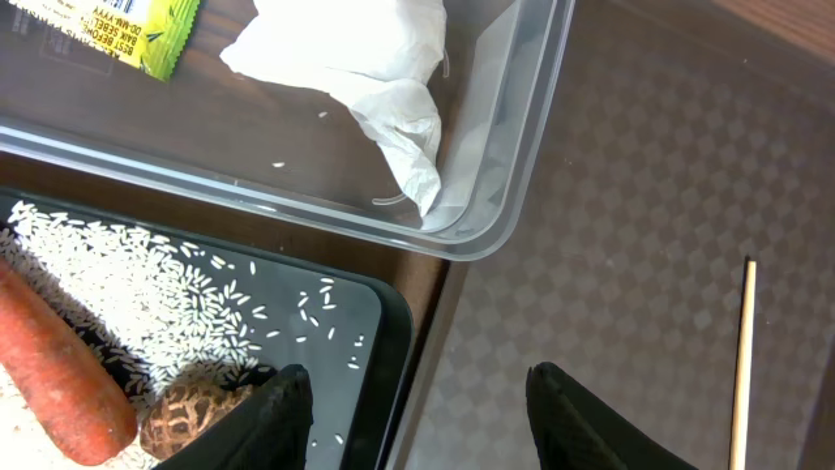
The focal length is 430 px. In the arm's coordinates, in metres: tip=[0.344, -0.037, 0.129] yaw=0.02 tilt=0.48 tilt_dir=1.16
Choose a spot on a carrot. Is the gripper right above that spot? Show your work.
Carrot: at (76, 400)
Spot straight below the gripper: (363, 292)
Offset right in the picture ~ -0.123 m
Offset up in the picture ~ -0.040 m
Picture right, in the arm's axes = (cos(yaw), sin(yaw)) = (cos(0.02), sin(0.02)) = (1.000, 0.020)
Picture up, in the arm's axes = (-sin(yaw), cos(yaw)) = (-0.020, 1.000)
Move = offset right * picture right + offset up * picture up = -0.123 * (1.000, 0.020) + (-0.040) * (-0.020, 1.000) = (-0.122, -0.042) m
Target = tip + move = (0.344, -0.037) + (-0.122, -0.042) = (0.222, -0.079) m
Length of the move = sqrt((-0.122)**2 + (-0.042)**2) = 0.129 m
Lined up (within 0.02 m)? 0.129 >= 0.02, so no
